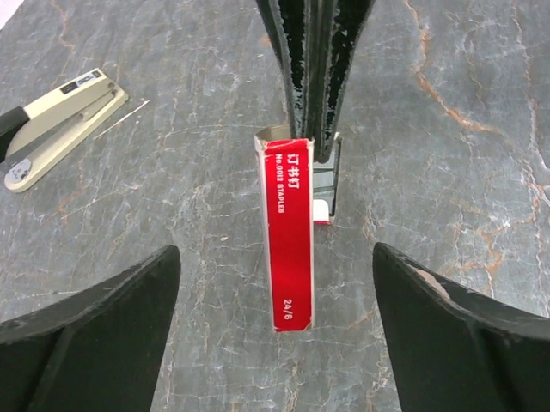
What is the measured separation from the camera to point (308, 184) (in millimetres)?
113

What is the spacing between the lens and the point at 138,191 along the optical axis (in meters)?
0.333

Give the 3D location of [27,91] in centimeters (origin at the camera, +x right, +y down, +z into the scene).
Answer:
(-30.2, -14.0, 45.4)

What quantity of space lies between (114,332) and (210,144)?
0.258 metres

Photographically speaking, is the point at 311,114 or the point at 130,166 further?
the point at 130,166

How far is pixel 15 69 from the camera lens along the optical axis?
484 mm

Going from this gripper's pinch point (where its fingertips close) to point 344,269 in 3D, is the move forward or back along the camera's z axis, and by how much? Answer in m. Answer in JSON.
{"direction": "forward", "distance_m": 0.102}

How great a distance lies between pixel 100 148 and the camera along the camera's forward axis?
0.372m

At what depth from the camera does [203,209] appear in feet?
1.002

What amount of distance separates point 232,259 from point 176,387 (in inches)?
3.69

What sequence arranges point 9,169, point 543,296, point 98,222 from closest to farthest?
1. point 543,296
2. point 98,222
3. point 9,169

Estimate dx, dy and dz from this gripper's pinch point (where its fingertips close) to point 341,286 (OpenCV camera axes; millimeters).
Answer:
(44, 34, 98)

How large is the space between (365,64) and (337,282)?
0.632 ft

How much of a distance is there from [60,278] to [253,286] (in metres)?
0.175

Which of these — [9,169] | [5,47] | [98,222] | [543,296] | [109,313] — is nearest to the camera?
[109,313]

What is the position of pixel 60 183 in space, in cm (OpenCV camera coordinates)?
(-21.1, -2.2, 36.7)

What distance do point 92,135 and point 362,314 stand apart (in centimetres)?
31.9

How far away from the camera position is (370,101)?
30.4 cm

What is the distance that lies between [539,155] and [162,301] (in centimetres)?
25.5

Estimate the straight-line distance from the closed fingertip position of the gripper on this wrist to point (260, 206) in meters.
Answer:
0.143

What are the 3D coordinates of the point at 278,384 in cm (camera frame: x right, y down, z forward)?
(0.2, 11.2, 23.2)

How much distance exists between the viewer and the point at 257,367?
240 mm

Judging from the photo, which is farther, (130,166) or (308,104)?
(130,166)

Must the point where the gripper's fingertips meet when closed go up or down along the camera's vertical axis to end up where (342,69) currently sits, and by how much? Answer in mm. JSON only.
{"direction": "up", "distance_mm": 55}

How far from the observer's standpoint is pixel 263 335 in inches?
9.76

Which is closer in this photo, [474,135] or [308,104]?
[308,104]

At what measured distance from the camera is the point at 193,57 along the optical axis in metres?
0.392
